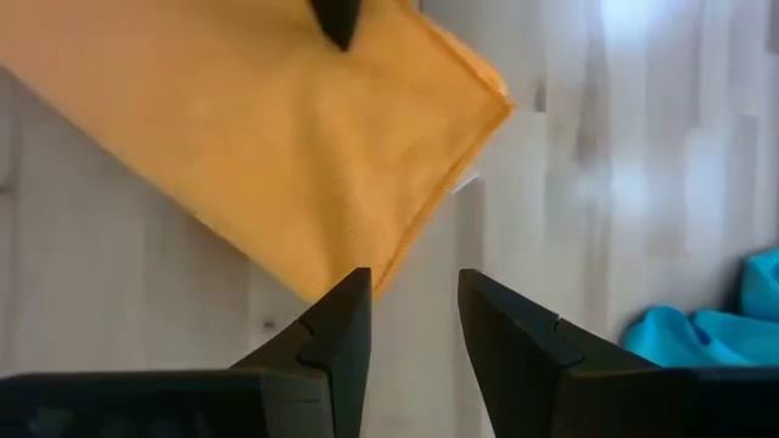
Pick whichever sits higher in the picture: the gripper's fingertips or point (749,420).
the gripper's fingertips
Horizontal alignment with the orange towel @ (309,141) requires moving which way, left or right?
left
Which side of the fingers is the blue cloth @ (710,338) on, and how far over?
right by 20.8 cm
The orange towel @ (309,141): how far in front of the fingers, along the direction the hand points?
9.2 cm
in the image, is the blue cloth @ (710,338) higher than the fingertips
no
